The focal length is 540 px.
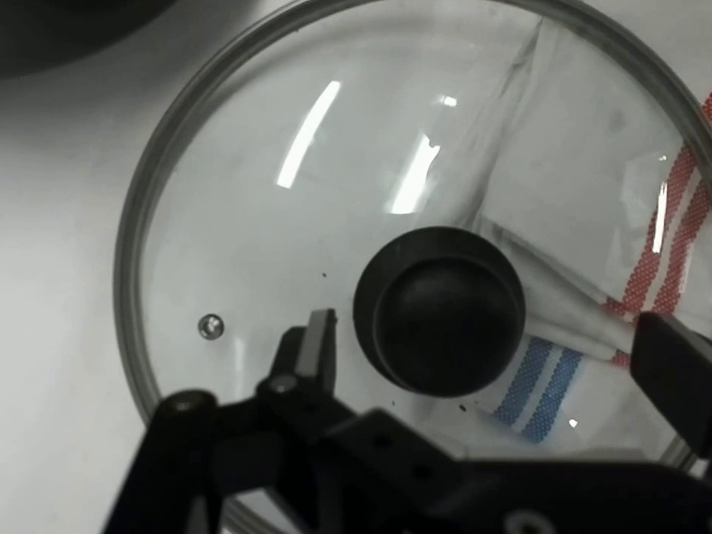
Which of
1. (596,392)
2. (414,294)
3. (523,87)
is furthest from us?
(596,392)

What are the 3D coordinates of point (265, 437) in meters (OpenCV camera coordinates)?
(-0.018, 0.035, 0.112)

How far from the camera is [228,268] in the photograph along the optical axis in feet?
0.79

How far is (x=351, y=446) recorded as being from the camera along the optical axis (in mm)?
90

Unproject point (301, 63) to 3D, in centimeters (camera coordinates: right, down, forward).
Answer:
(-2.4, -8.9, 23.9)

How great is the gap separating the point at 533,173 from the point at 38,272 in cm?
20.8

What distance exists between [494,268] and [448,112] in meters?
0.09

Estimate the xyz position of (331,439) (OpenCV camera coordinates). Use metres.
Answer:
(-0.004, 0.029, 0.093)

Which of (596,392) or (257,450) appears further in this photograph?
(596,392)

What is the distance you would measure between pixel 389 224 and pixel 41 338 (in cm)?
15.7

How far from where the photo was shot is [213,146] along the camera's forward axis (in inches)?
9.38

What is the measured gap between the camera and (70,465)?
24.2 centimetres

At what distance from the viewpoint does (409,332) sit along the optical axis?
0.18m

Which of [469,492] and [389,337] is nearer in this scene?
[469,492]

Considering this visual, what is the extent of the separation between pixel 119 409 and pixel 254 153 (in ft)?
0.41

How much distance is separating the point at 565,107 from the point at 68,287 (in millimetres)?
216

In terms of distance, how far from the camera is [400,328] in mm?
179

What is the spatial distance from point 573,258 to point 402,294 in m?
0.07

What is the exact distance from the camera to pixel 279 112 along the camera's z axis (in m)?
0.24

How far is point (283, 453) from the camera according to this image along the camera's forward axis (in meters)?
0.12

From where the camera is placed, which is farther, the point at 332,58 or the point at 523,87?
the point at 332,58

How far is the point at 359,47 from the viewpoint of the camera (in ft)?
0.79

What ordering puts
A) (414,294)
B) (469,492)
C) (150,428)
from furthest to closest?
(414,294) → (150,428) → (469,492)
